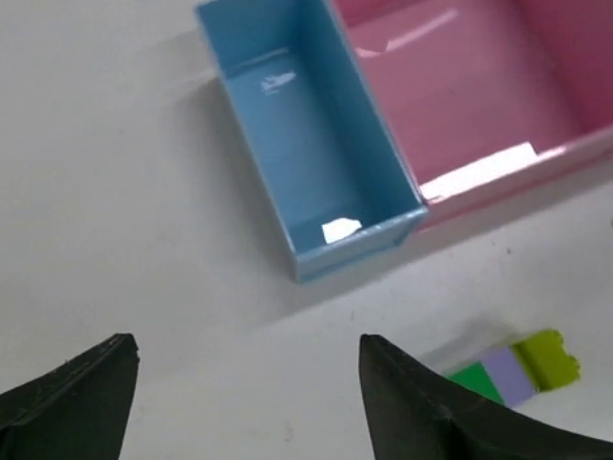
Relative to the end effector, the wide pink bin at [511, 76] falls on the right.
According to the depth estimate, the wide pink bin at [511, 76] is 34.8 cm from the camera.
